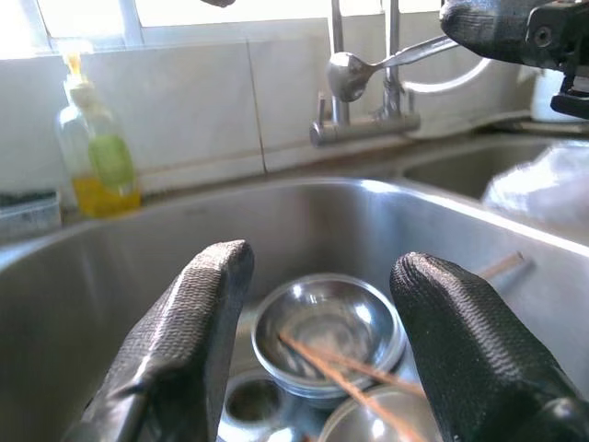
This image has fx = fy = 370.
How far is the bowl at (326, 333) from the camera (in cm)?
44.0
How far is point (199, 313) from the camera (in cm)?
6.5
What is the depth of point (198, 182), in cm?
55.5
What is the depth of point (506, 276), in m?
0.337
